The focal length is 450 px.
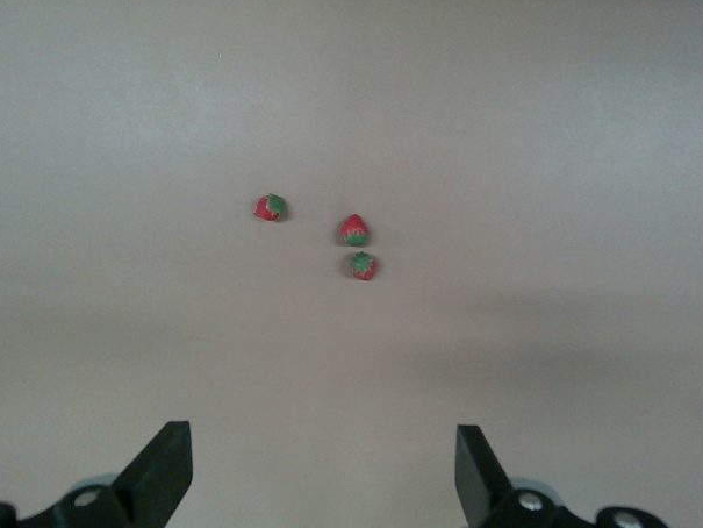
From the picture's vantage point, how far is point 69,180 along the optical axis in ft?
1.81

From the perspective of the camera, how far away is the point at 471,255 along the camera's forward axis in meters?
0.56

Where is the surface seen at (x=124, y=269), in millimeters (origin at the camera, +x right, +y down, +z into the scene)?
(-287, 7, 571)

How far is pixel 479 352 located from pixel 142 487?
1.712ft

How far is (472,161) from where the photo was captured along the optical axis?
21.30 inches

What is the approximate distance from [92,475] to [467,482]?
67.5cm

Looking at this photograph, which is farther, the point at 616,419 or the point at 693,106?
the point at 616,419

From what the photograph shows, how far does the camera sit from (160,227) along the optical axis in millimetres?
562

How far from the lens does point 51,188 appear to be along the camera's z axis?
0.56 meters

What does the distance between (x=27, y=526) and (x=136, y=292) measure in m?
0.51

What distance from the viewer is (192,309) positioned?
58.0 centimetres

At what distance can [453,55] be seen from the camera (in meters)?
0.52

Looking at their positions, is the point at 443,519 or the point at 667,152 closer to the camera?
the point at 667,152

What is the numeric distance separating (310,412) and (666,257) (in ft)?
1.64

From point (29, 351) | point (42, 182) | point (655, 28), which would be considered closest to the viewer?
point (655, 28)

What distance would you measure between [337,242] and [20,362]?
45.2cm

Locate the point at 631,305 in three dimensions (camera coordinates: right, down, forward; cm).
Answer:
(36.0, 5.3, 56.9)

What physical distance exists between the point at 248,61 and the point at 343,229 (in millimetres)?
225

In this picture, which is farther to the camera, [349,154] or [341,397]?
[341,397]

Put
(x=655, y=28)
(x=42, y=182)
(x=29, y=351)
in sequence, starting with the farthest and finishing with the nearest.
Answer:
(x=29, y=351) → (x=42, y=182) → (x=655, y=28)

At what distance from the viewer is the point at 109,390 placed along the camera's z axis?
1.973ft

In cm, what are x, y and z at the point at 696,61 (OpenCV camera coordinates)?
(39.9, -23.5, 51.3)

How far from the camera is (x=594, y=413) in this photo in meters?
0.60
